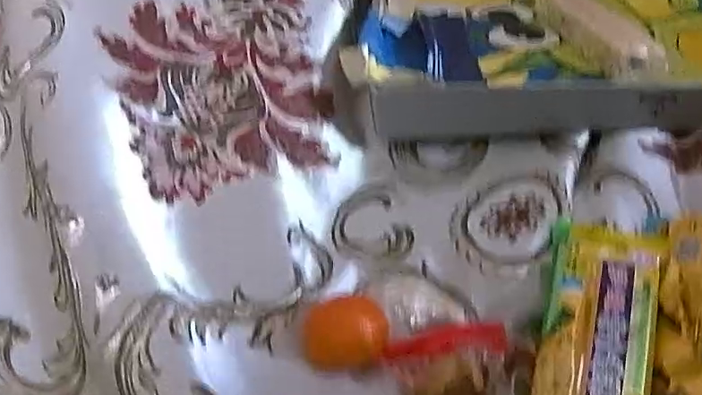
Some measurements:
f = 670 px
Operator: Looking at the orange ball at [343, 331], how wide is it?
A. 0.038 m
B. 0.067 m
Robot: A
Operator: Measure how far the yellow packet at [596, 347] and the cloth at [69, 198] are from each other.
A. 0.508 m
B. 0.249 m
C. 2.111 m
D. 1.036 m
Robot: B
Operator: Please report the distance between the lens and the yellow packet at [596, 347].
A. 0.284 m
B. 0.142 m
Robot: A
